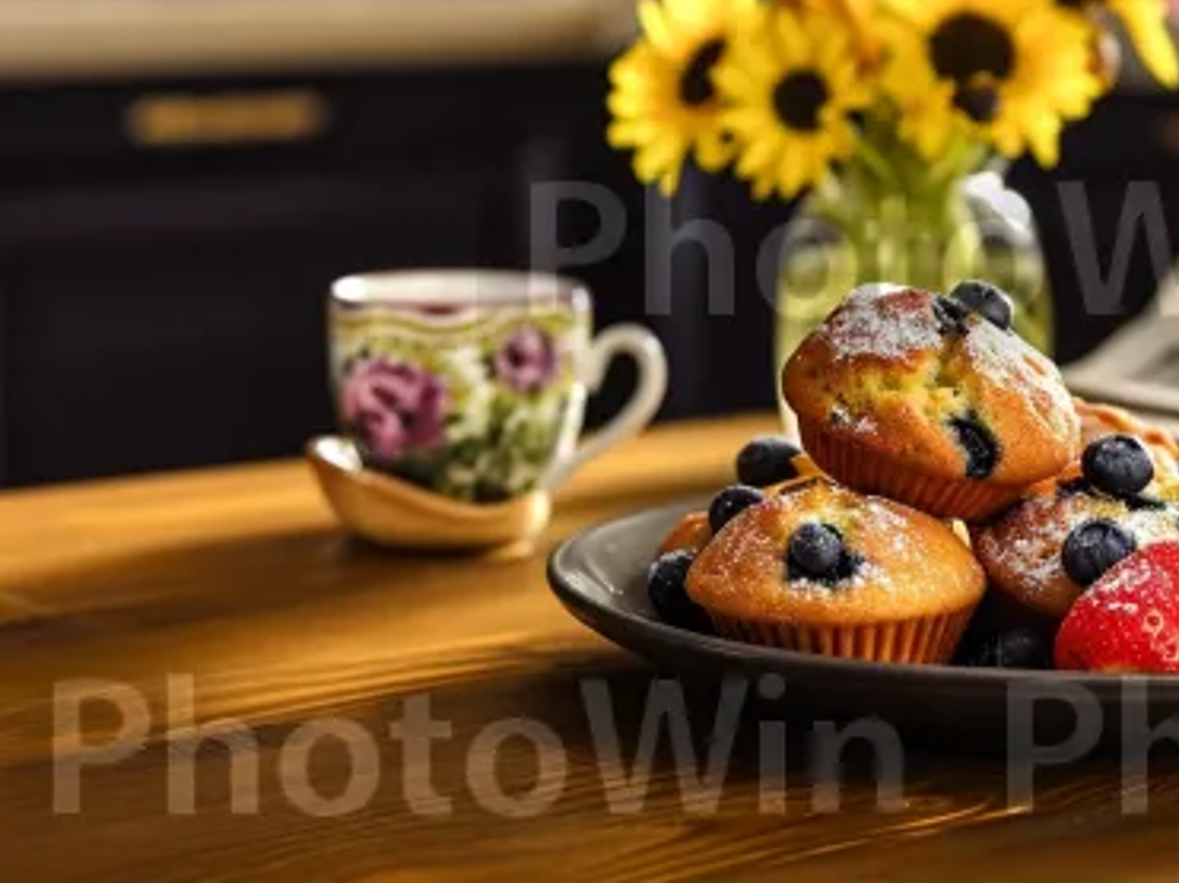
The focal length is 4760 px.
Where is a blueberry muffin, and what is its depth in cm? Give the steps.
Position in the image: (834, 576)
Edges: (659, 563), (980, 598)
Apparent size = sqrt((980 - 659)**2 + (598 - 563)**2) = 323 px
Physical size ~ 7.5 cm
Distance from the camera = focal length * physical size / apparent size = 4760 * 7.5 / 323 = 110.5 cm
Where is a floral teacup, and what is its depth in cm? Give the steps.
Position in the image: (478, 379)
Edges: (332, 363), (659, 398)
Apparent size = sqrt((659 - 332)**2 + (398 - 363)**2) = 329 px
Physical size ~ 9.3 cm
Distance from the camera = focal length * physical size / apparent size = 4760 * 9.3 / 329 = 134.6 cm
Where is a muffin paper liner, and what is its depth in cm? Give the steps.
Position in the image: (859, 636)
Edges: (716, 630), (958, 640)
Apparent size = sqrt((958 - 716)**2 + (640 - 630)**2) = 242 px
Physical size ~ 5.6 cm
Distance from the camera = focal length * physical size / apparent size = 4760 * 5.6 / 242 = 110.1 cm
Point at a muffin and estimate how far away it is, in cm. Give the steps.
Position in the image: (929, 401)
Edges: (789, 360), (1078, 446)
Apparent size = sqrt((1078 - 789)**2 + (446 - 360)**2) = 302 px
Physical size ~ 7.2 cm
Distance from the camera = focal length * physical size / apparent size = 4760 * 7.2 / 302 = 113.5 cm
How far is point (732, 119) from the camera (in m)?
1.386
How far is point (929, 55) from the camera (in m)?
1.397
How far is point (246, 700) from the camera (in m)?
1.172
